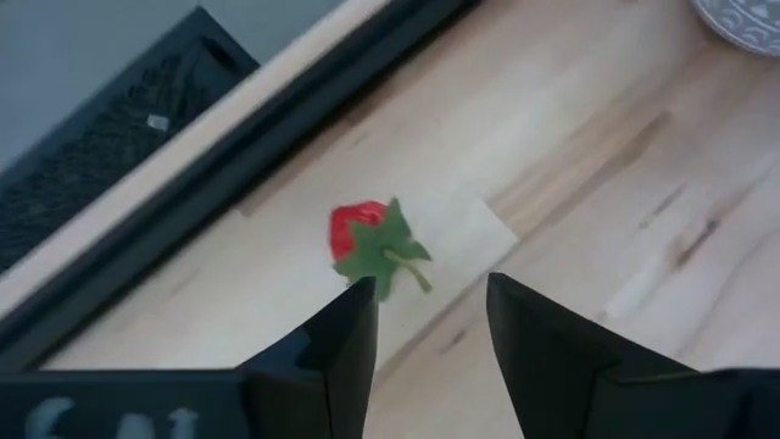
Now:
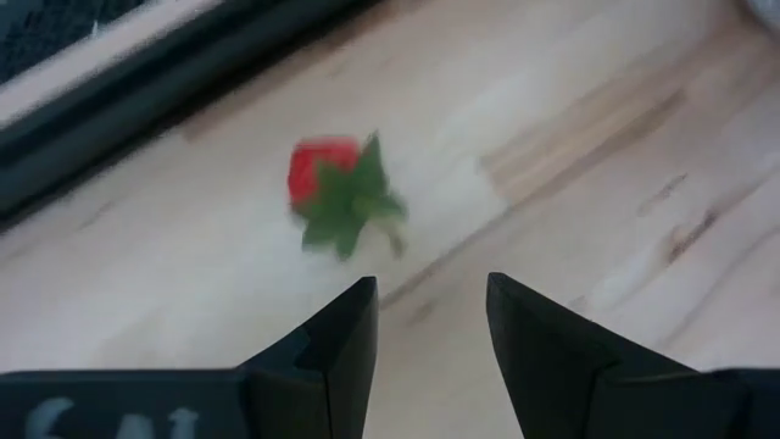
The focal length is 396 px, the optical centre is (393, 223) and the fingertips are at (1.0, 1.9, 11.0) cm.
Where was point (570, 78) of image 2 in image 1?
[561, 117]
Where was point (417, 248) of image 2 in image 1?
[443, 284]
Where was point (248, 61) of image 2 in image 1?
[286, 148]
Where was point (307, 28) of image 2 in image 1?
[331, 114]
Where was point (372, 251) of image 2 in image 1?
[405, 291]
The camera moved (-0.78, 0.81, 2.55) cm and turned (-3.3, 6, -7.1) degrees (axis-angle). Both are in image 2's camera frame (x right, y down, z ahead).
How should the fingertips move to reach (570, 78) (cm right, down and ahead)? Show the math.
Same point in image 1: (561, 117)
Lens distortion: small
Corrected for the turn = (561, 117) rotated by (3.3, -6, 7.1) degrees = (529, 116)
Parallax in x = 529 − 570 = -41 px
Pixels from centre = 529 − 393 = 136 px
Depth = (focal length × move right − pixels from centre × move ahead) / parallax = (396 × (-0.78) − 136 × 2.55) / (-41) = (-308.88 − 346.8) / (-41) = -655.68 / (-41) = 16.0 cm
Right of the camera = (x − centre x) × depth / focal length = (570 − 393) × 16.0 / 396 = 7.2 cm
Down from the camera = (y − centre y) × depth / focal length = (78 − 223) × 16.0 / 396 = -5.9 cm
Offset = (right, down, depth) − fingertips = (7.2, -5.9, 16.0) − (1.0, 1.9, 11.0) = (6.2, -7.8, 5.0) cm
Between the fingers? no
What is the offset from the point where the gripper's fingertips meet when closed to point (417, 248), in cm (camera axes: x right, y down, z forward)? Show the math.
Same point in image 1: (443, 284)
Lens distortion: small
Corrected for the turn = (443, 284) rotated by (3.3, -6, 7.1) degrees = (395, 264)
Parallax in x = 395 − 417 = -22 px
Pixels from centre = 395 − 393 = 2 px
Depth = (focal length × move right − pixels from centre × move ahead) / parallax = (396 × (-0.78) − 2 × 2.55) / (-22) = (-308.88 − 5.1) / (-22) = -313.98 / (-22) = 14.3 cm
Right of the camera = (x − centre x) × depth / focal length = (417 − 393) × 14.3 / 396 = 0.9 cm
Down from the camera = (y − centre y) × depth / focal length = (248 − 223) × 14.3 / 396 = 0.9 cm
Offset = (right, down, depth) − fingertips = (0.9, 0.9, 14.3) − (1.0, 1.9, 11.0) = (-0.1, -1.0, 3.3) cm
Between the fingers? no
